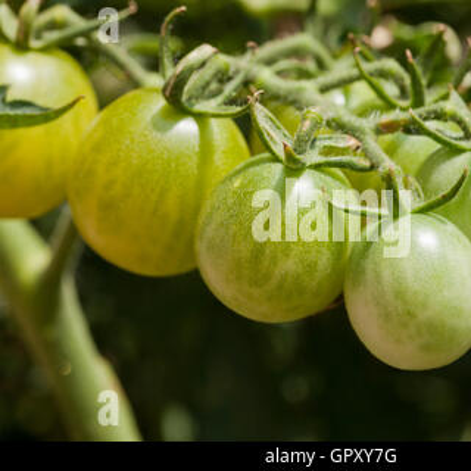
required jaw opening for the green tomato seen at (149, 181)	0.029 meters
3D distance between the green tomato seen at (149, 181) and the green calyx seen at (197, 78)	0.020 meters
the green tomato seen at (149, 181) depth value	0.228 meters
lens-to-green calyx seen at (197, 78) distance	0.227 meters
